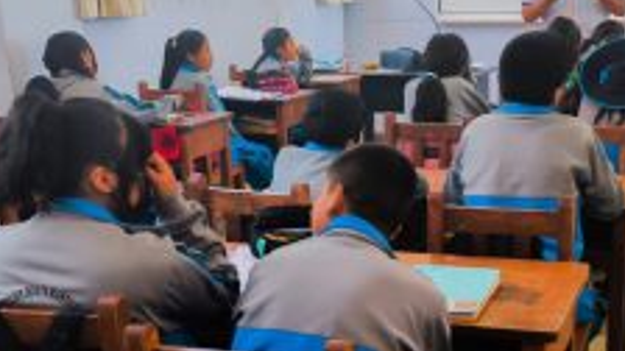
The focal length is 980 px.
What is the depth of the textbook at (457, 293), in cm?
192.3
